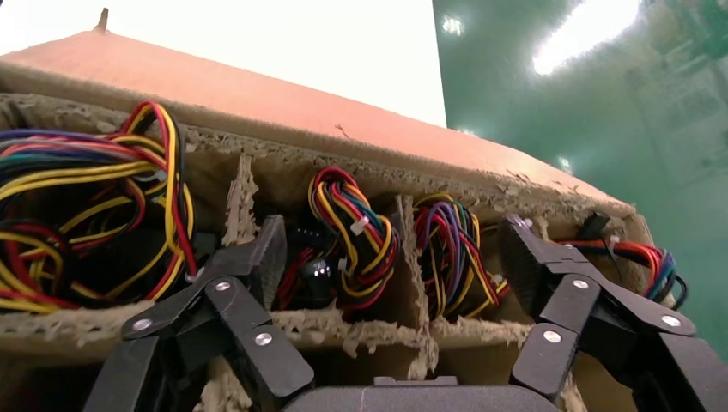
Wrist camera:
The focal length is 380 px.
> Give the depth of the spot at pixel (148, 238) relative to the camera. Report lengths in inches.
8.0 inches
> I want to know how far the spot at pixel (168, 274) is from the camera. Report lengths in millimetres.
153 millimetres
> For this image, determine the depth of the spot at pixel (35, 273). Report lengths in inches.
5.9 inches
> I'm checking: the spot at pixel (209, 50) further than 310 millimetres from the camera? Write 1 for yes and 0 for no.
1
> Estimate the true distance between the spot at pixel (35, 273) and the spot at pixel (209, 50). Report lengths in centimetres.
33.7 centimetres
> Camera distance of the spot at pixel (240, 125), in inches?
6.7 inches
